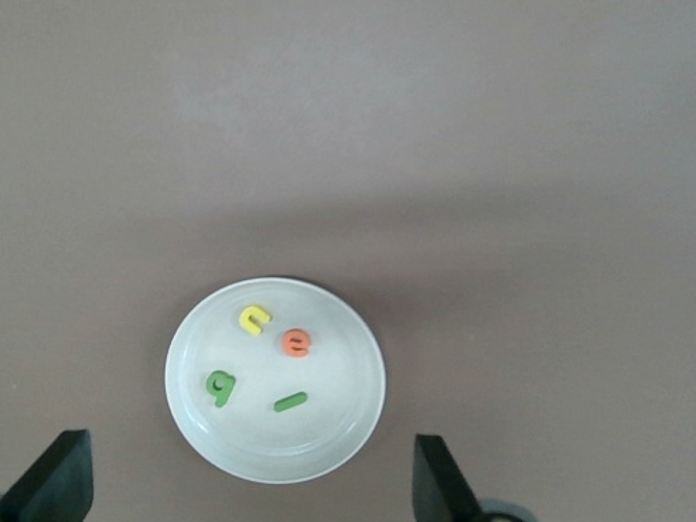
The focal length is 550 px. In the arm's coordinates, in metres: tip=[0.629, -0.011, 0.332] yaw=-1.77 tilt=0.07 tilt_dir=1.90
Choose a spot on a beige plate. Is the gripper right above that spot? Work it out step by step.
Beige plate: pixel (261, 444)
Spot straight below the gripper: (301, 255)
Offset right in the image ≈ -0.041 m
Offset up in the image ≈ -0.182 m
Image right, in the arm's axes = (cos(yaw), sin(yaw)) = (cos(-1.77), sin(-1.77)) = (-0.198, -0.980)
Image up, in the arm's axes = (-sin(yaw), cos(yaw)) = (0.980, -0.198)
Move = offset right · image right + offset up · image up = -0.041 · (-0.198, -0.980) + (-0.182) · (0.980, -0.198) = (-0.170, 0.076) m
Target = tip + move = (0.629, -0.011) + (-0.170, 0.076) = (0.459, 0.065) m
Length of the move = √((-0.170)² + 0.076²) = 0.186 m
Lined up (within 0.02 m)? 0.186 ≥ 0.02, so no
